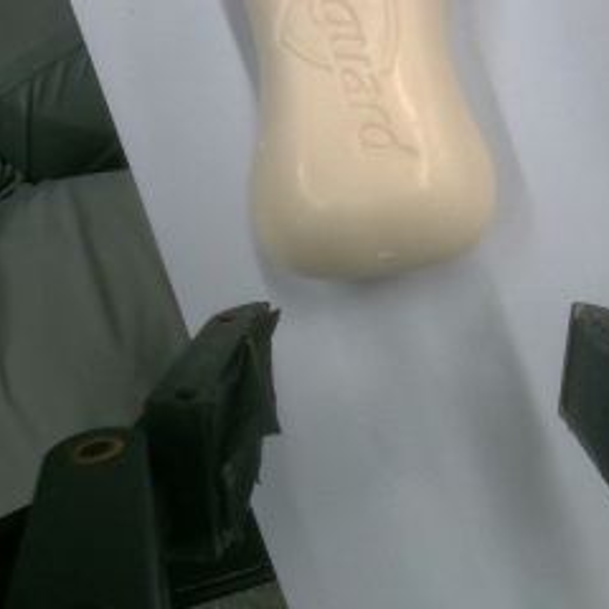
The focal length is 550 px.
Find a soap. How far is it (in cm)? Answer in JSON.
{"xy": [374, 171], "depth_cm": 10.1}
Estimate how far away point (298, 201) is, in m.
0.103
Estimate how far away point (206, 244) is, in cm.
13.5
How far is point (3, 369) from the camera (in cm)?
19.1
